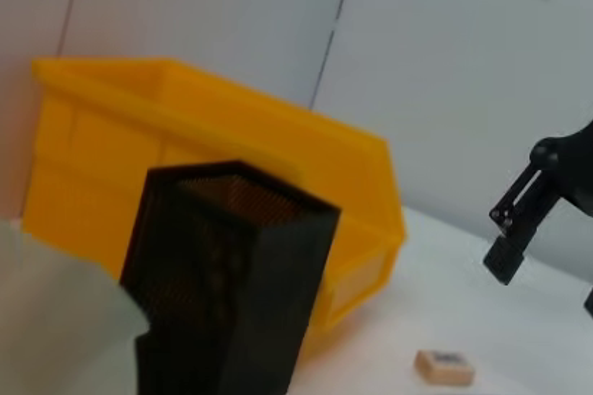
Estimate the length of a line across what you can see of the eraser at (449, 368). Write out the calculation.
Physical span ≈ 3.5 cm
Edge pixels: (416, 368), (472, 368)
Apparent span = 472 - 416 = 56 px
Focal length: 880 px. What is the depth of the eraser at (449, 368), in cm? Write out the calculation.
Depth = focal length × physical span / apparent span = 880 × 3.5 / 56 = 55.0 cm
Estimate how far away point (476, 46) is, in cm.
90.5
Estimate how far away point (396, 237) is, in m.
0.593
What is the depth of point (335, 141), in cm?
60.0
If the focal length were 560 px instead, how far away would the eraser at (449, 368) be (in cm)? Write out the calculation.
Depth = focal length × physical span / apparent span = 560 × 3.5 / 56 = 35.0 cm
